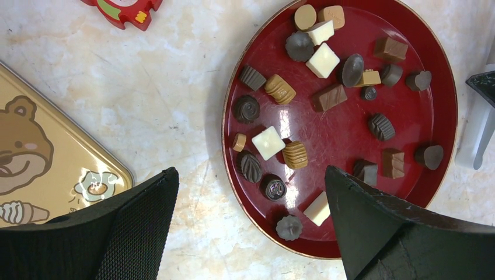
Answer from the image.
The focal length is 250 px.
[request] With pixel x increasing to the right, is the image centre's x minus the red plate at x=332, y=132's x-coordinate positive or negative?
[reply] Negative.
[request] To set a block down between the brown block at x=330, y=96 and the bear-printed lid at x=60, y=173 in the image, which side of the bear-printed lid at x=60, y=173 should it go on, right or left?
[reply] Right.
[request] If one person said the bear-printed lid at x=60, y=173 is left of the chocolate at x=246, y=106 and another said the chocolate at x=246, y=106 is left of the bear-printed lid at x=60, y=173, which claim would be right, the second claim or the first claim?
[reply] The first claim.
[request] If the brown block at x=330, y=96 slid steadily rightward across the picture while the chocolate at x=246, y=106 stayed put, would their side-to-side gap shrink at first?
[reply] No.
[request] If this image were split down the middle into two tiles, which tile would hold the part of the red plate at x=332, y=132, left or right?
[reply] Right.
